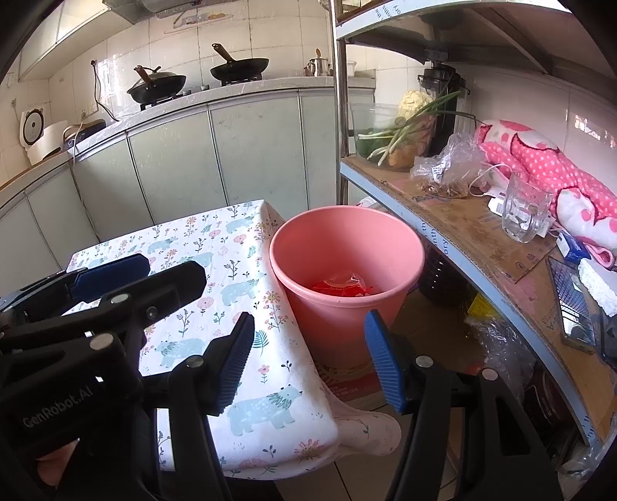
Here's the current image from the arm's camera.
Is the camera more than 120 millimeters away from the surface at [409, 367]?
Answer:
nope
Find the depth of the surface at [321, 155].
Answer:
107.4 centimeters
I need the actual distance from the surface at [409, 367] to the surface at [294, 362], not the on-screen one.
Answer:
14.6 centimeters
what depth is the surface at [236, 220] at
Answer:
43.2 centimeters
